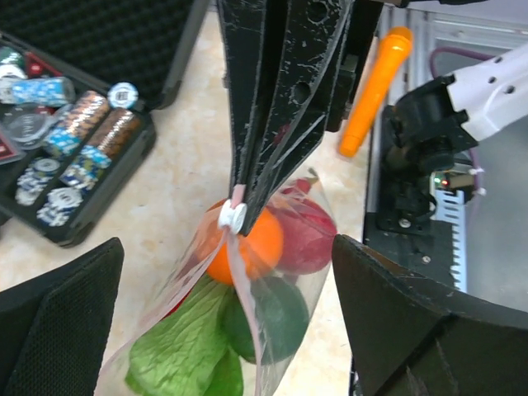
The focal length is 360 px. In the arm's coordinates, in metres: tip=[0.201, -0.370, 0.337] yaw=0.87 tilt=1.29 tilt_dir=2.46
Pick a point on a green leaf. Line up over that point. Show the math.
Green leaf: at (176, 355)
Spot straight below the gripper: (231, 260)
Offset right in the image ≈ -0.049 m
Offset up in the image ≈ -0.043 m
Image right, in the arm's axes = (cos(yaw), sin(yaw)) = (cos(0.87), sin(0.87)) = (0.645, 0.764)
Image up, in the arm's axes = (-sin(yaw), cos(yaw)) = (-0.764, 0.645)
Move = offset right * image right + offset up * image up = -0.049 * (0.645, 0.764) + (-0.043) * (-0.764, 0.645) = (0.001, -0.065) m
Goal = tip + move = (0.201, -0.370) + (0.001, -0.065) = (0.202, -0.435) m
Length of the move = sqrt(0.001^2 + (-0.065)^2) = 0.065 m
Lined up already (within 0.02 m)? 0.065 >= 0.02, so no
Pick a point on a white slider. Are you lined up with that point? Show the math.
White slider: at (232, 214)
Spot straight below the gripper: (231, 260)
Offset right in the image ≈ 0.000 m
Offset up in the image ≈ 0.020 m
Image right, in the arm's axes = (cos(yaw), sin(yaw)) = (cos(0.87), sin(0.87)) = (0.645, 0.764)
Image up, in the arm's axes = (-sin(yaw), cos(yaw)) = (-0.764, 0.645)
Move = offset right * image right + offset up * image up = 0.000 * (0.645, 0.764) + 0.020 * (-0.764, 0.645) = (-0.015, 0.013) m
Goal = tip + move = (0.201, -0.370) + (-0.015, 0.013) = (0.186, -0.357) m
Length of the move = sqrt((-0.015)^2 + 0.013^2) = 0.01985 m
Lined up (within 0.02 m)? 0.01985 < 0.02, so yes
